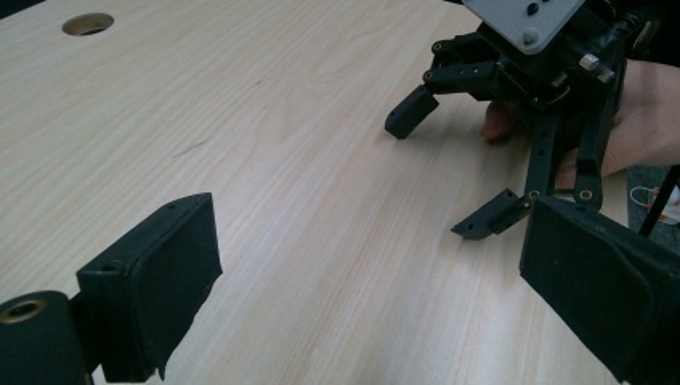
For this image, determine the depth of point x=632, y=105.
Roughly 200 mm.
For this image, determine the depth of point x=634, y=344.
Roughly 63 mm.
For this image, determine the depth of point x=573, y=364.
Roughly 175 mm.
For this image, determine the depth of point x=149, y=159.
Roughly 252 mm.
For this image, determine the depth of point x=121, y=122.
Roughly 275 mm.
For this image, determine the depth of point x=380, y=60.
Roughly 339 mm.
